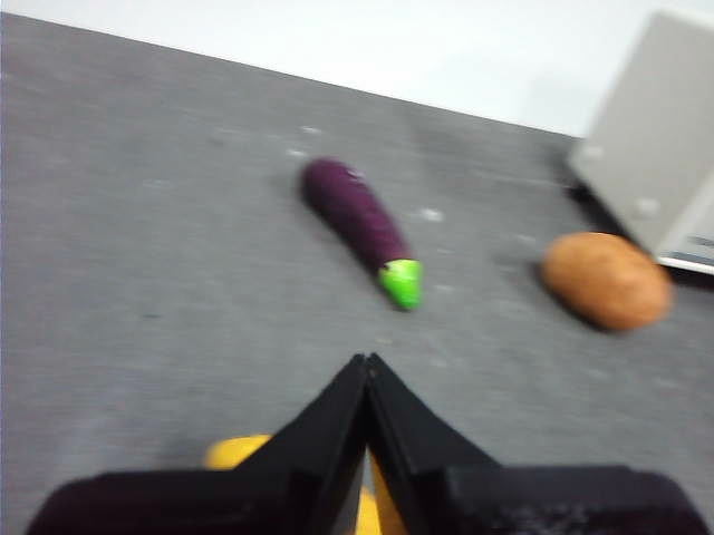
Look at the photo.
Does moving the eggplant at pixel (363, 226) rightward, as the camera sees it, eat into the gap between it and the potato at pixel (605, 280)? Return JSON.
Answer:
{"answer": "yes"}
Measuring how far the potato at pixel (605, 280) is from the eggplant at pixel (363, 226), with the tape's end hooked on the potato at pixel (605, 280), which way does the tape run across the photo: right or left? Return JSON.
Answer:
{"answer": "left"}
